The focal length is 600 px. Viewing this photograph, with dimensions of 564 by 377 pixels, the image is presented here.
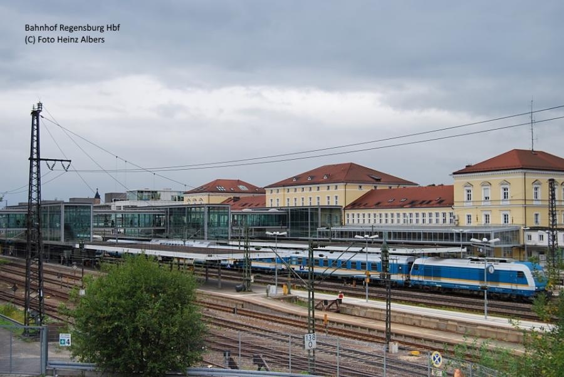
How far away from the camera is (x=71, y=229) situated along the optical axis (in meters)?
73.6

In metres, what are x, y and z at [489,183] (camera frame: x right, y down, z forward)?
(23.38, -0.60, 67.50)

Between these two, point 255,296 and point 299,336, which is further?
point 255,296

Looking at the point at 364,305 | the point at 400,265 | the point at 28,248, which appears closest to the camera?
the point at 28,248

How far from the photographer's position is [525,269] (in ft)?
131

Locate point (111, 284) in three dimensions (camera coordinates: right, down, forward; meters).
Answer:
(-6.01, 3.39, 21.12)

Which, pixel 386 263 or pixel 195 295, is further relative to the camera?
pixel 386 263

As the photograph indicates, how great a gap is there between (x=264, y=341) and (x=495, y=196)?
4714 cm

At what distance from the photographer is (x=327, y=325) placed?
113 ft

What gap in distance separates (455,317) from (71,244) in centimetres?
5094

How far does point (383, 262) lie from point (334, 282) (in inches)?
775

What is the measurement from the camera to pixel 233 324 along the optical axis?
34.7 metres

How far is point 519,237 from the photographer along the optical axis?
63688mm

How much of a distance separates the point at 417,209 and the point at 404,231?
288 inches

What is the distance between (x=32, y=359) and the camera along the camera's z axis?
23.9 meters

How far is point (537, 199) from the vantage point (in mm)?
64875

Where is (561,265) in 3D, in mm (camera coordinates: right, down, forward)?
(6221, 1721, 13336)

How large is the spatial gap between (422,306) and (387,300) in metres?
12.6

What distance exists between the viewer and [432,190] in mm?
79688

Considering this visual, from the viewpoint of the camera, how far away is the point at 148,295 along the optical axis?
2100cm

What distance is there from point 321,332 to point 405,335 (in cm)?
479

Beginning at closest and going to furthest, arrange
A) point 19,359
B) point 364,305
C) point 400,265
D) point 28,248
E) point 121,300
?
1. point 121,300
2. point 19,359
3. point 28,248
4. point 364,305
5. point 400,265
